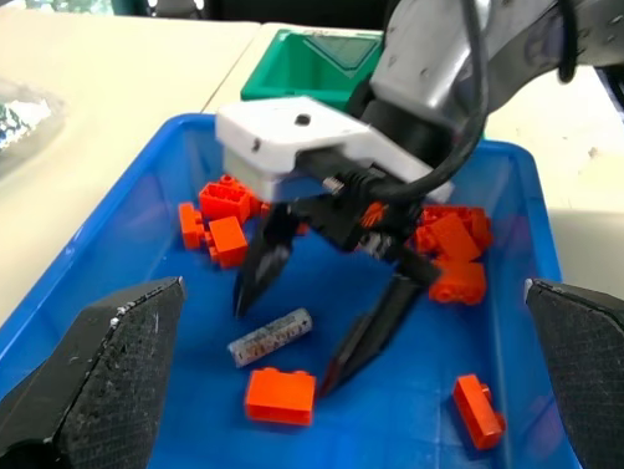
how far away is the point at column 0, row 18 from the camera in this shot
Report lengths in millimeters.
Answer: 683 millimeters.
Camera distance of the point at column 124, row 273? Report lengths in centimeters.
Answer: 28.1 centimeters.
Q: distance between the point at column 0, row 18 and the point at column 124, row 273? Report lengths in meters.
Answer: 0.606 meters.
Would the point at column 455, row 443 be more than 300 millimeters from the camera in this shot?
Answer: No.
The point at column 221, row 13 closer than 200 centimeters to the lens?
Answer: Yes.
